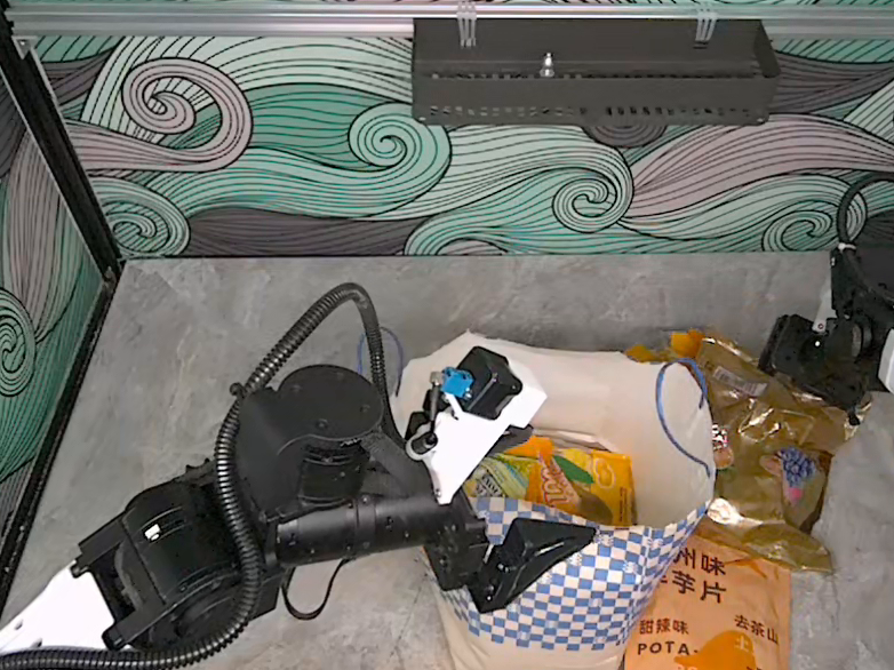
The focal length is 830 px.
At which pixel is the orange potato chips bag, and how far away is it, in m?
(716, 614), 0.866 m
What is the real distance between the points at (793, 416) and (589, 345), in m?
0.295
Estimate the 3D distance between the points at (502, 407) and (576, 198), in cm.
78.7
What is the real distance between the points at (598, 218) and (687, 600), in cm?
58.4
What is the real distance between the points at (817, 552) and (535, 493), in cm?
31.8
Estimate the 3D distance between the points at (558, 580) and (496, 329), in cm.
50.2
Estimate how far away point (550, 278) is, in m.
1.242
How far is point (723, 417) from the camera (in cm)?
95.0
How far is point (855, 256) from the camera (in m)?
0.780
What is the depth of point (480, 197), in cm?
120.9
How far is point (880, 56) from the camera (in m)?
1.046
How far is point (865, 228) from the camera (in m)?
1.267
